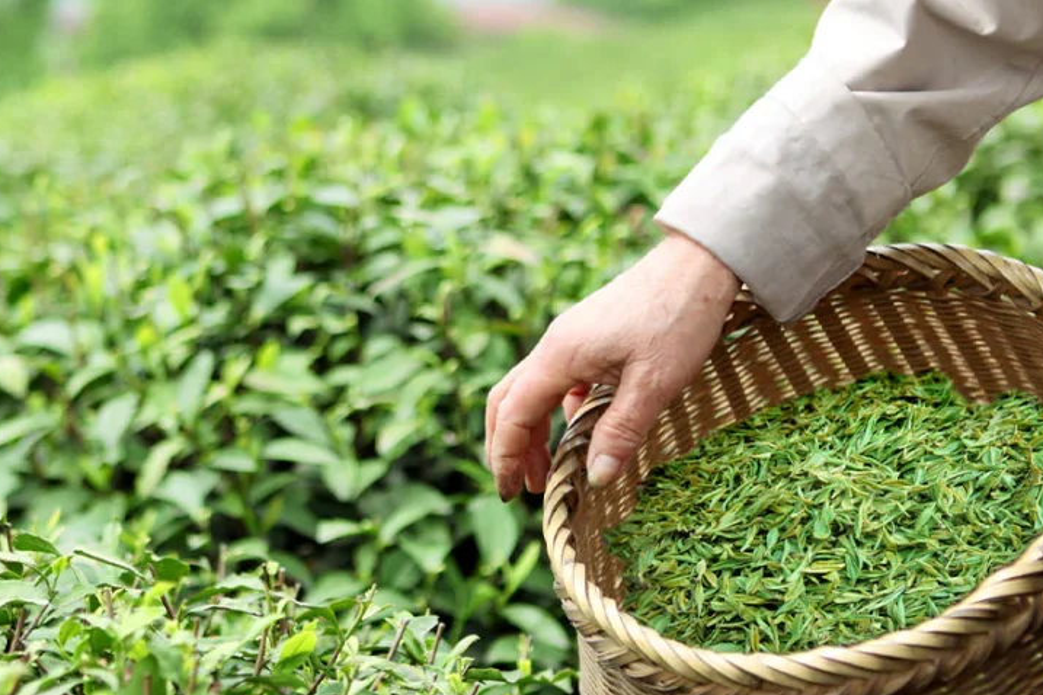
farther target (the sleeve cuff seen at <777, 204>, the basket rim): The sleeve cuff
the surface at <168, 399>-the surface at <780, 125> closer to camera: The surface at <780, 125>
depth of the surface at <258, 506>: 1.70 m
